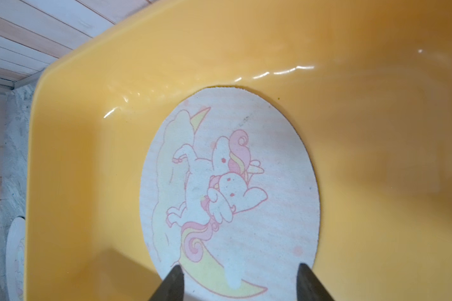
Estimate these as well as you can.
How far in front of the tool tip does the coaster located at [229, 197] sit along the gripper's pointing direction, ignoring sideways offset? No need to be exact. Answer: ~8 centimeters
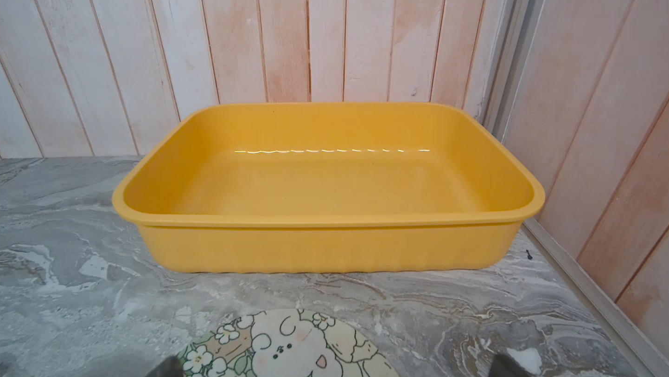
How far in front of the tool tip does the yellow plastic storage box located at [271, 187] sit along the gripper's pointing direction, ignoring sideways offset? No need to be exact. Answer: ~29 centimeters
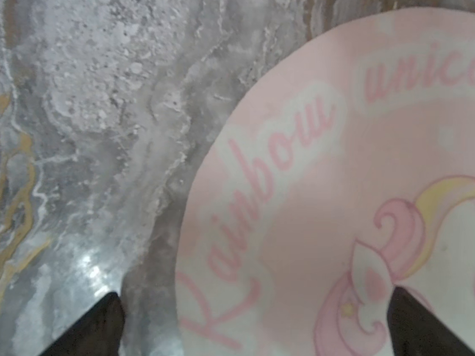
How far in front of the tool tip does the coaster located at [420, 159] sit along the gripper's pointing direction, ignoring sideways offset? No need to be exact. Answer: ~3 centimeters
